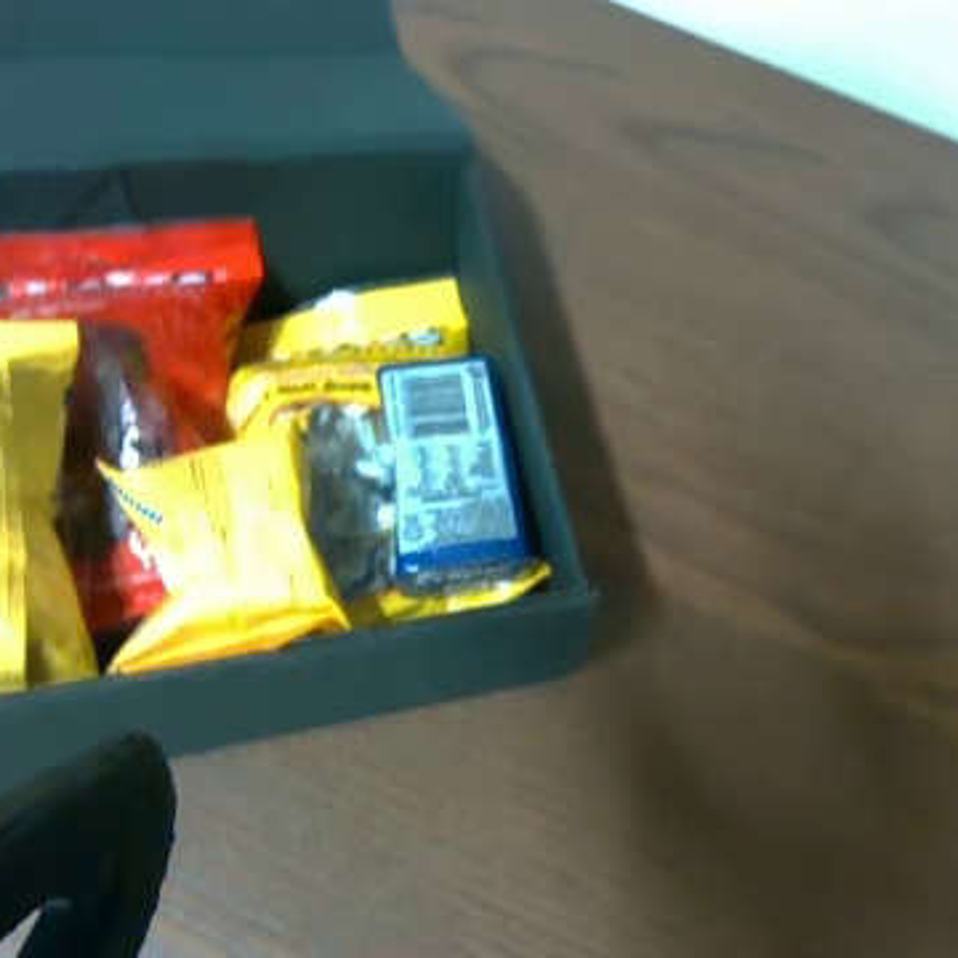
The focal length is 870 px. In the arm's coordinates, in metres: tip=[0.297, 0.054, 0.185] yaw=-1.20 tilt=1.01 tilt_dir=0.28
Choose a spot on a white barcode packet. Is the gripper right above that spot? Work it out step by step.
White barcode packet: at (461, 544)
Going straight down, the gripper lands at: (481, 940)
Gap right in the image ≈ -0.016 m
Gap up in the image ≈ 0.096 m
Image right, in the arm's axes = (cos(yaw), sin(yaw)) = (cos(-1.20), sin(-1.20)) = (0.362, -0.932)
Image up, in the arm's axes = (-sin(yaw), cos(yaw)) = (0.932, 0.362)
Move = gap right * image right + gap up * image up = -0.016 * (0.362, -0.932) + 0.096 * (0.932, 0.362) = (0.084, 0.050) m
Goal = tip + move = (0.297, 0.054) + (0.084, 0.050) = (0.381, 0.104) m
Distance to move = sqrt(0.084^2 + 0.050^2) = 0.098 m
Lined up (within 0.02 m)? 0.098 >= 0.02, so no
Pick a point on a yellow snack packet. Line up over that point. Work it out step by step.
Yellow snack packet: at (384, 323)
Going straight down, the gripper lands at: (481, 940)
Gap right in the image ≈ -0.054 m
Gap up in the image ≈ 0.213 m
Image right, in the arm's axes = (cos(yaw), sin(yaw)) = (cos(-1.20), sin(-1.20)) = (0.362, -0.932)
Image up, in the arm's axes = (-sin(yaw), cos(yaw)) = (0.932, 0.362)
Move = gap right * image right + gap up * image up = -0.054 * (0.362, -0.932) + 0.213 * (0.932, 0.362) = (0.179, 0.127) m
Goal = tip + move = (0.297, 0.054) + (0.179, 0.127) = (0.476, 0.181) m
Distance to move = sqrt(0.179^2 + 0.127^2) = 0.219 m
Lined up already (within 0.02 m)? 0.219 >= 0.02, so no
